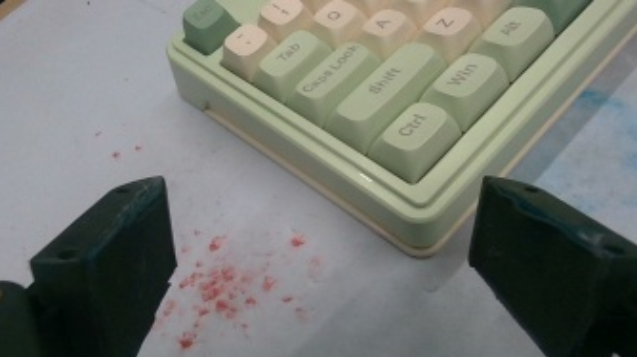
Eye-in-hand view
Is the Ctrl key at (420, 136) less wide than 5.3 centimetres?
Yes
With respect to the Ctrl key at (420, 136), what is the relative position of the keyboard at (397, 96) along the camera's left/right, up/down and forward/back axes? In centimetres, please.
0.4 left, 1.4 up, 1.0 forward
